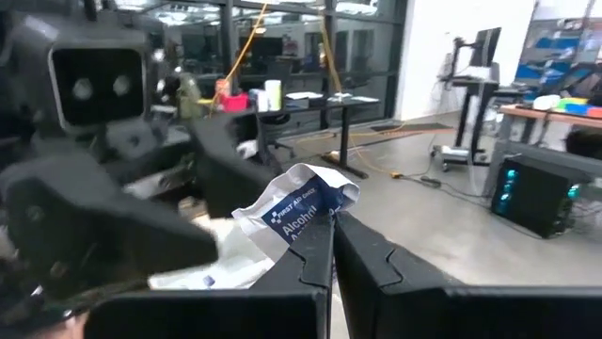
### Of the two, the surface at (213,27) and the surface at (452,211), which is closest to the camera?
The surface at (452,211)

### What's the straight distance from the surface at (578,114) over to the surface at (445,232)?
Roughly 1.23 m

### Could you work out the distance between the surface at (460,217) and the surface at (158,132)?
Roughly 2.68 m

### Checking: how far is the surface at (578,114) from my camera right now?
Roughly 2.11 m

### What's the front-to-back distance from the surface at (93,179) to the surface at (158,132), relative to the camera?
Roughly 0.06 m

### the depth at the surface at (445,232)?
Roughly 2.27 m

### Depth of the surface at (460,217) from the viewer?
Roughly 2.47 m

